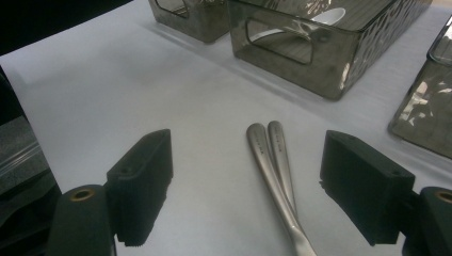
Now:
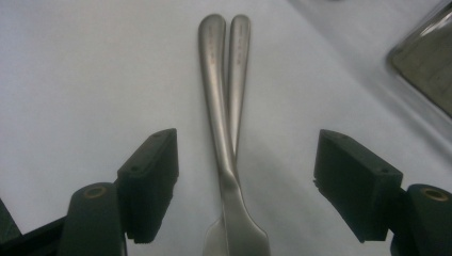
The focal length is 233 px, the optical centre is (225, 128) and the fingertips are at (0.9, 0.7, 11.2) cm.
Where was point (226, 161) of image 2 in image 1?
[290, 219]
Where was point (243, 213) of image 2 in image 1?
out of view
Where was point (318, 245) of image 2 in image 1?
out of view
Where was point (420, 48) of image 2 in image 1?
[409, 120]
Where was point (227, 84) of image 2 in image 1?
[275, 166]
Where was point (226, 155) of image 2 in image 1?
[287, 213]
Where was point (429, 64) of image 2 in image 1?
[422, 129]
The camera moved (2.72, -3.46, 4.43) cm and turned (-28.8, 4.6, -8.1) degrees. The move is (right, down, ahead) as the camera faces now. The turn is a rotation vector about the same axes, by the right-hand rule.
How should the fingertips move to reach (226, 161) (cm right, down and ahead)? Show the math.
Match in image 1: (290, 219)
Lens distortion: small
Corrected for the turn = (290, 219) rotated by (28.8, -4.6, 8.1) degrees = (262, 104)
Parallax in y = 104 - 161 = -57 px
Pixels from centre = 104 - 128 = -24 px
Depth = (focal length × move down - pixels from centre × move ahead) / parallax = (233 × (-3.46) - (-24) × 4.43) / (-57) = (-806.18 - (-106.32)) / (-57) = -699.86 / (-57) = 12.3 cm
Right of the camera = (x - centre x) × depth / focal length = (226 - 225) × 12.3 / 233 = 0.1 cm
Down from the camera = (y - centre y) × depth / focal length = (161 - 128) × 12.3 / 233 = 1.7 cm
From the fingertips = (right, down, depth) - fingertips = (0.1, 1.7, 12.3) - (0.9, 0.7, 11.2) = (-0.8, 1.0, 1.1) cm
Would closing now pinch that exact spot? maybe
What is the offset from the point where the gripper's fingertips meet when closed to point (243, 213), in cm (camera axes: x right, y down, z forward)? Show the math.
Match in image 1: out of view, so can't triangulate
Depth by eye ≈ 12.6 cm
Right of the camera = (x - centre x) × depth / focal length = (243 - 225) × 12.6 / 233 = 1.0 cm
Down from the camera = (y - centre y) × depth / focal length = (213 - 128) × 12.6 / 233 = 4.6 cm
From the fingertips = (right, down, depth) - fingertips = (1.0, 4.6, 12.6) - (0.9, 0.7, 11.2) = (0.1, 3.9, 1.4) cm
Would closing now pinch that exact spot? no
